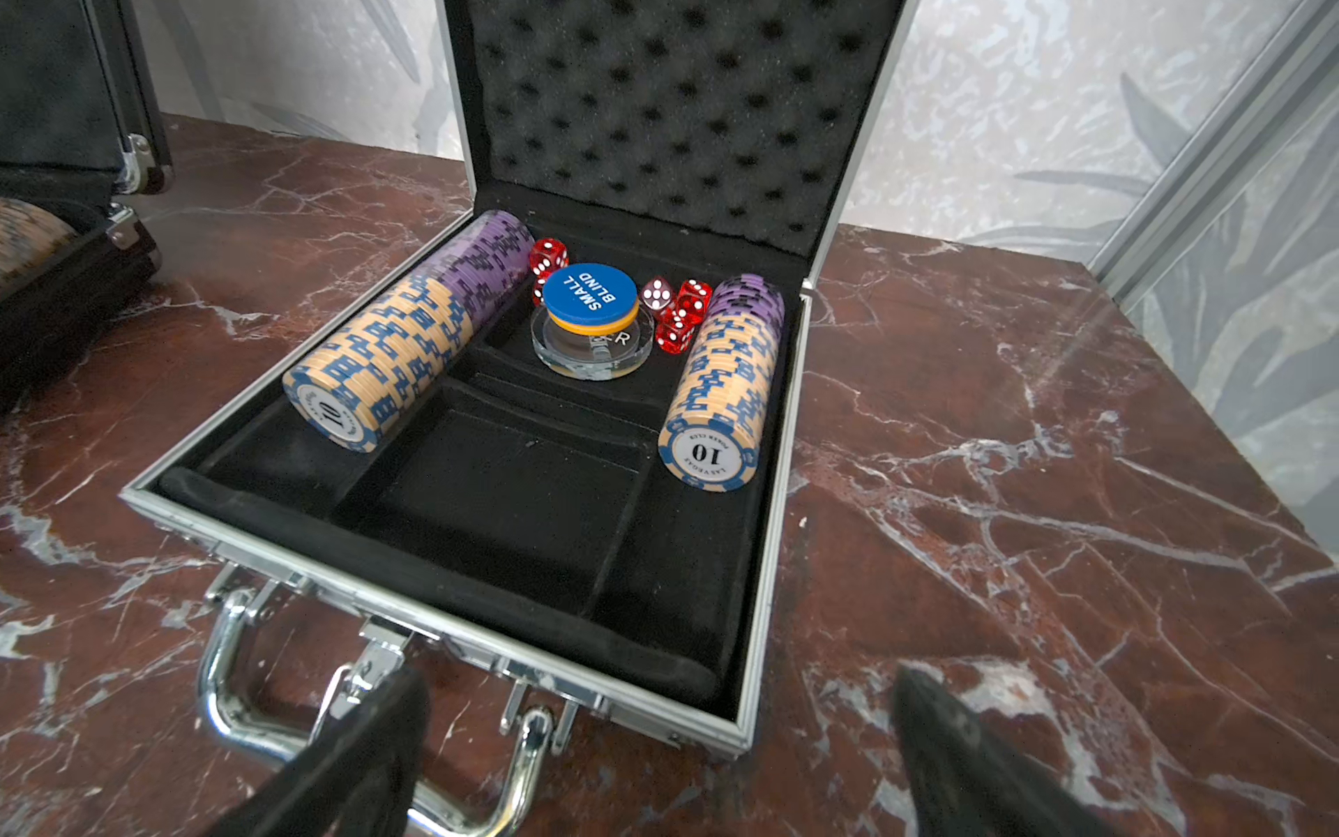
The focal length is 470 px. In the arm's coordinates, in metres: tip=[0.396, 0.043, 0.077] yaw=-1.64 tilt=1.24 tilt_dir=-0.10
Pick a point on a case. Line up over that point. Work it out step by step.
Case: at (667, 129)
Spot straight below the gripper: (636, 766)
Error right in the picture ≈ 0.002 m
Error up in the picture ≈ 0.236 m
Picture right, in the arm's axes = (cos(yaw), sin(yaw)) = (cos(-1.64), sin(-1.64)) = (-0.069, -0.998)
Picture up, in the arm's axes = (-sin(yaw), cos(yaw)) = (0.998, -0.069)
Move = error right × picture right + error up × picture up = 0.002 × (-0.069, -0.998) + 0.236 × (0.998, -0.069) = (0.235, -0.018) m
Target = tip + move = (0.396, 0.043) + (0.235, -0.018) = (0.631, 0.025) m
Distance to move = √(0.235² + (-0.018)²) = 0.236 m
Already lined up (within 0.02 m)? 0.236 ≥ 0.02, so no
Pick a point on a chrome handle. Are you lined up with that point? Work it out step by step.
Chrome handle: at (244, 727)
Spot straight below the gripper: (636, 766)
Error right in the picture ≈ -0.112 m
Error up in the picture ≈ 0.004 m
Picture right, in the arm's axes = (cos(yaw), sin(yaw)) = (cos(-1.64), sin(-1.64)) = (-0.069, -0.998)
Picture up, in the arm's axes = (-sin(yaw), cos(yaw)) = (0.998, -0.069)
Move = error right × picture right + error up × picture up = -0.112 × (-0.069, -0.998) + 0.004 × (0.998, -0.069) = (0.012, 0.112) m
Target = tip + move = (0.396, 0.043) + (0.012, 0.112) = (0.408, 0.155) m
Distance to move = √(0.012² + 0.112²) = 0.113 m
Lined up (within 0.02 m)? 0.113 ≥ 0.02, so no
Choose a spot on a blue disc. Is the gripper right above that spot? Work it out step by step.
Blue disc: at (588, 291)
Spot straight below the gripper: (636, 766)
Error right in the picture ≈ -0.033 m
Error up in the picture ≈ 0.186 m
Picture right, in the arm's axes = (cos(yaw), sin(yaw)) = (cos(-1.64), sin(-1.64)) = (-0.069, -0.998)
Picture up, in the arm's axes = (-sin(yaw), cos(yaw)) = (0.998, -0.069)
Move = error right × picture right + error up × picture up = -0.033 × (-0.069, -0.998) + 0.186 × (0.998, -0.069) = (0.188, 0.020) m
Target = tip + move = (0.396, 0.043) + (0.188, 0.020) = (0.584, 0.063) m
Distance to move = √(0.188² + 0.020²) = 0.189 m
Lined up (within 0.02 m)? 0.189 ≥ 0.02, so no
